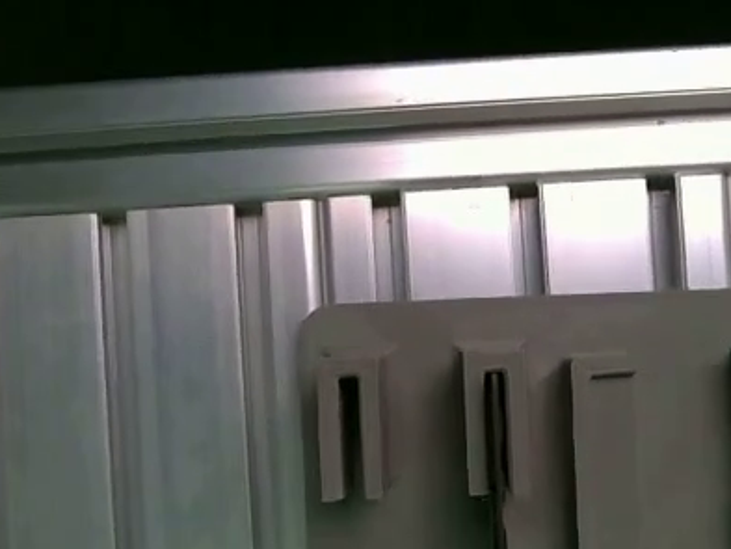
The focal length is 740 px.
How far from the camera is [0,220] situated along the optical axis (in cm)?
22.3

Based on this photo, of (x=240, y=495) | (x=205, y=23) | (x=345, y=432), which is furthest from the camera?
(x=205, y=23)

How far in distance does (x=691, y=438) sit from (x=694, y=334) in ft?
0.095

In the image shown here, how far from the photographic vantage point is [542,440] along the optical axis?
0.644 ft

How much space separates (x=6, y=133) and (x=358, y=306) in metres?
0.112

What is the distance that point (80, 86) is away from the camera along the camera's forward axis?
0.731 ft

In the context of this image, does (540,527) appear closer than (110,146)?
Yes

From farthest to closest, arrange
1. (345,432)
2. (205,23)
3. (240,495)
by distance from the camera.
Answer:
1. (205,23)
2. (240,495)
3. (345,432)

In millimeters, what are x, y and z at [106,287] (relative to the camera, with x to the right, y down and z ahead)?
(-73, 4, 220)

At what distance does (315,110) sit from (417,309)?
64 millimetres

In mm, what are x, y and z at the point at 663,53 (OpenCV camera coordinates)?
(85, -64, 208)

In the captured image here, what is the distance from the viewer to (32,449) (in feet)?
0.712

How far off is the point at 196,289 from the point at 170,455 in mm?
47

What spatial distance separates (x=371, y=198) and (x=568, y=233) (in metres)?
0.057

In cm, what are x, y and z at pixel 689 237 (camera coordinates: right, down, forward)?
(9.3, -1.1, 20.4)

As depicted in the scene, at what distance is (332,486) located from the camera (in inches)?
7.04

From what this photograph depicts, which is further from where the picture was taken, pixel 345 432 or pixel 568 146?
pixel 568 146

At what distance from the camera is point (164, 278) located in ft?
0.713

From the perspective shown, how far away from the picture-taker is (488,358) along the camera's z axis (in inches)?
7.11

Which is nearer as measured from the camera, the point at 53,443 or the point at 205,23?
the point at 53,443

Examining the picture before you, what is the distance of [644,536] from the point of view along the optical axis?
0.192 m

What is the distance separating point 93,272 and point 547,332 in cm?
12.9

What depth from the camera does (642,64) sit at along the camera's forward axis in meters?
0.208
